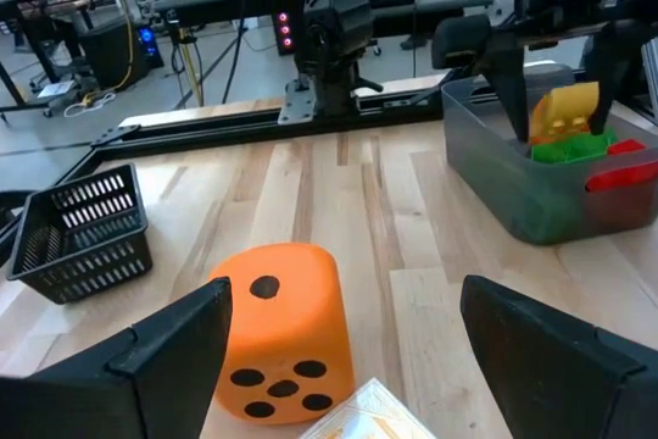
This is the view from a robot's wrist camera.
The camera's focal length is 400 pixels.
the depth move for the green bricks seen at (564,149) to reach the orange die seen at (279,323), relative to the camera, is closer
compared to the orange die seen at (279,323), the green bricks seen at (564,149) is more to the right in this shot.
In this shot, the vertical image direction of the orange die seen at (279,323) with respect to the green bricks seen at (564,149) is down.
